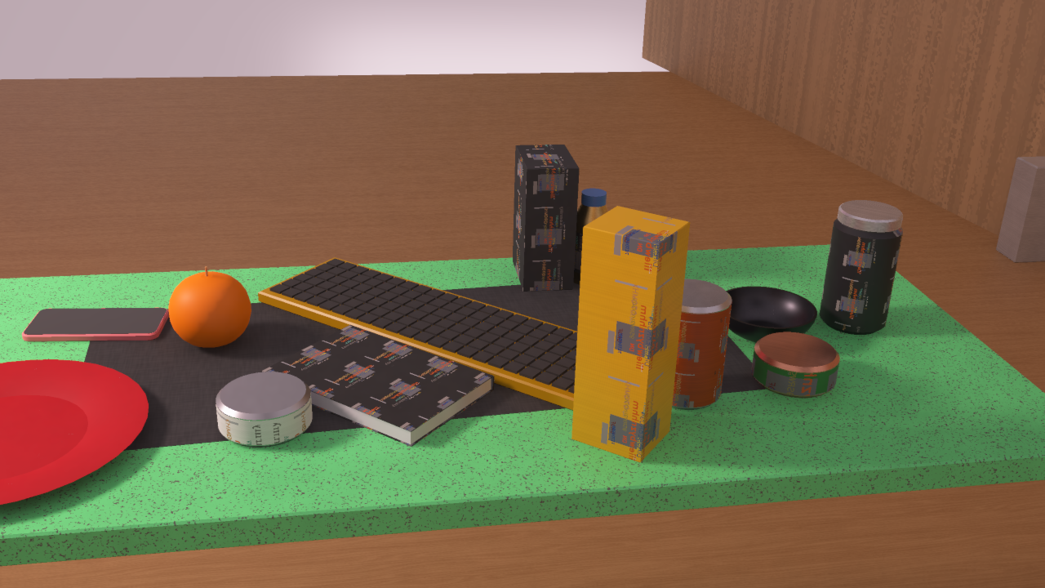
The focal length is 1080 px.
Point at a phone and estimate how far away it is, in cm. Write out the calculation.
Position in the image: (96, 324)
Opposite edges: (28, 324), (164, 324)
Size in pixels = 164 - 28 = 136 px
Physical size ~ 14.3 cm
Distance = focal length * physical size / size in pixels = 1080 * 14.3 / 136 = 113.6 cm
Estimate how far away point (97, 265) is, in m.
3.18
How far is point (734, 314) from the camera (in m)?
1.22
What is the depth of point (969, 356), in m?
1.17
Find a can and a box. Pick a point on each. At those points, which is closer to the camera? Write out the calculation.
Can: at (795, 364), depth ~ 106.3 cm
Box: at (628, 330), depth ~ 91.7 cm
Compare the depths: 91.7 < 106.3
Closer to the camera: box
